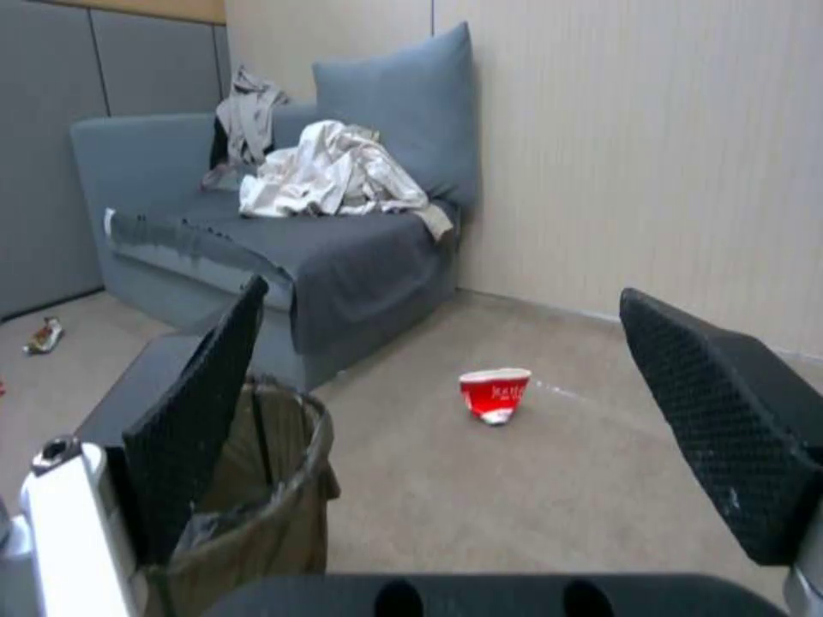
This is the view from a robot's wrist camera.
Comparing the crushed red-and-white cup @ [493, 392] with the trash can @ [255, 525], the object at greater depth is the crushed red-and-white cup.
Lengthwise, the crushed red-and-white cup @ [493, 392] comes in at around thirteen centimetres.
